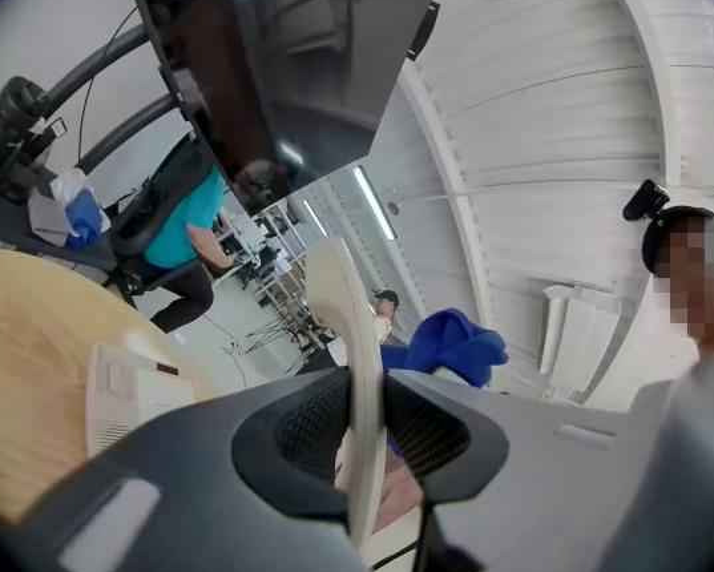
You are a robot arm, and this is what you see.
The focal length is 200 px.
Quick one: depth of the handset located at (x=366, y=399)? about 10.2 cm
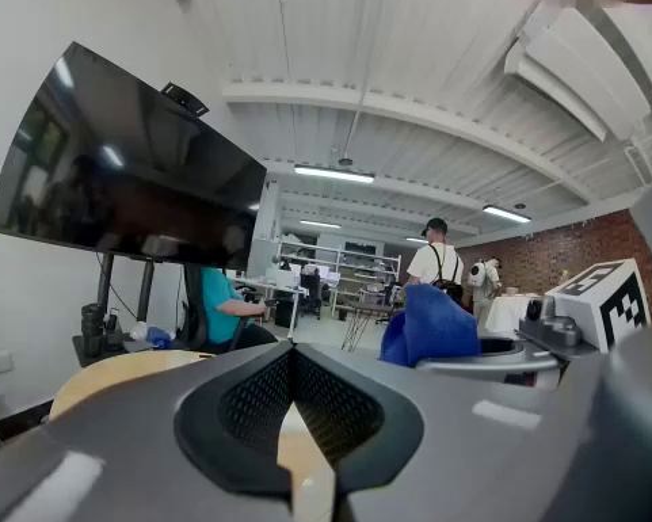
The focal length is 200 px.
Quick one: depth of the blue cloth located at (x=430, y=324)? about 15.5 cm
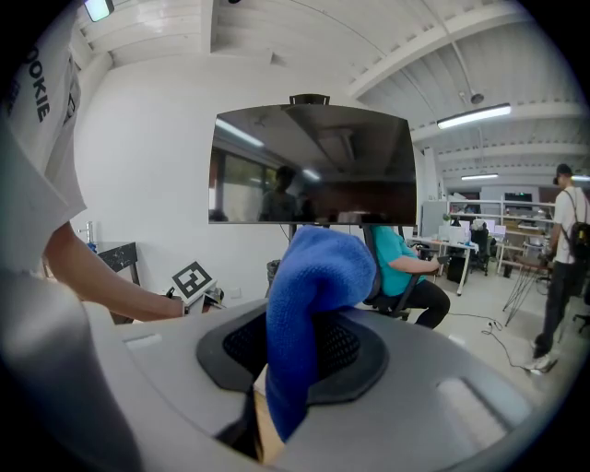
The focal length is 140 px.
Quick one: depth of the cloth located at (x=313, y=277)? about 7.6 cm
